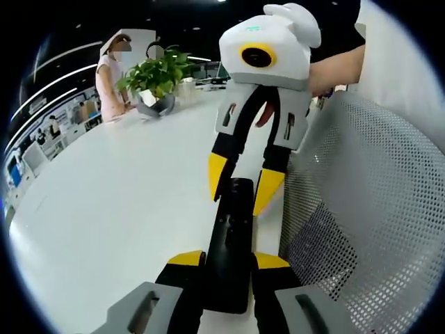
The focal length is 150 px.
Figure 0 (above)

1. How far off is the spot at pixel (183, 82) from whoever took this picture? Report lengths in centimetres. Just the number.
50.7
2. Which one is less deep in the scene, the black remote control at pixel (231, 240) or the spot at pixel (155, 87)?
black remote control at pixel (231, 240)
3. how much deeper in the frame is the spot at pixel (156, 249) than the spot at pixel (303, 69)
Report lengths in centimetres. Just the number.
4.4
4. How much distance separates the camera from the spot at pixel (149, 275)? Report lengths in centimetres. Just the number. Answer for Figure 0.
10.2
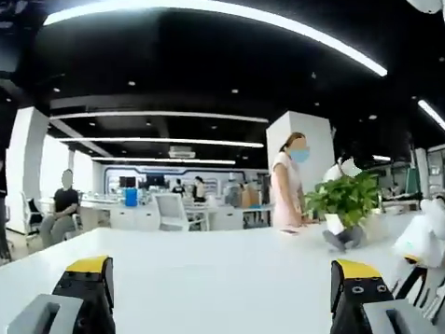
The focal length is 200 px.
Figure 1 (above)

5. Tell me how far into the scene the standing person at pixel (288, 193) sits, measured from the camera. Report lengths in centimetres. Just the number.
131.9
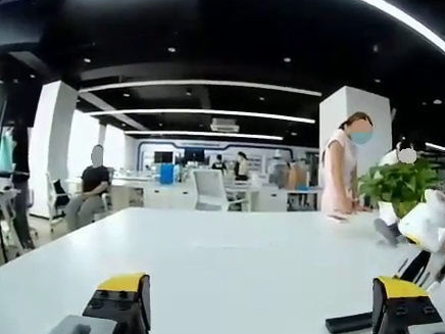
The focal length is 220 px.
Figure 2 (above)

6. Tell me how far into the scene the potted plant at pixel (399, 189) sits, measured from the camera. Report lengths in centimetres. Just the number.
57.0
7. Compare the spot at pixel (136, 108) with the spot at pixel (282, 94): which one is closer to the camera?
spot at pixel (282, 94)
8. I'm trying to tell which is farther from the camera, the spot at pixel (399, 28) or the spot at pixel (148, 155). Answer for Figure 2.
spot at pixel (148, 155)
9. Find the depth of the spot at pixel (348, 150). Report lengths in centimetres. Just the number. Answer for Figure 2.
123.8
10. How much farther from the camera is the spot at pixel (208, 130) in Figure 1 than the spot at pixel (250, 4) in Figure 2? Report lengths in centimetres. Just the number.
299.7
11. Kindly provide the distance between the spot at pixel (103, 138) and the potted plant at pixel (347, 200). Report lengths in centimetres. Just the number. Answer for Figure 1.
531.5
